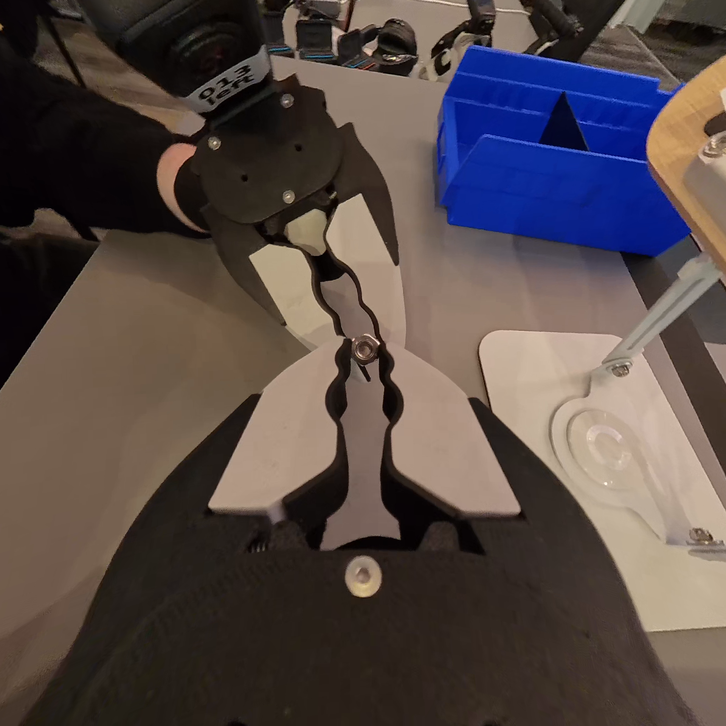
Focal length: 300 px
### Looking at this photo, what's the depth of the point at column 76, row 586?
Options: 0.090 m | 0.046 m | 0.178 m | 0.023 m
0.178 m

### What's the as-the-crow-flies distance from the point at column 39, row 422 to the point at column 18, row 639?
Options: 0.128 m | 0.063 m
0.128 m

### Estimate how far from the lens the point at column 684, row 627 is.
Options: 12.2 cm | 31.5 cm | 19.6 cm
19.6 cm

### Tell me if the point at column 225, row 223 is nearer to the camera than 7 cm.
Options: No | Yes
No

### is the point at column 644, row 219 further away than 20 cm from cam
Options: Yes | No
Yes

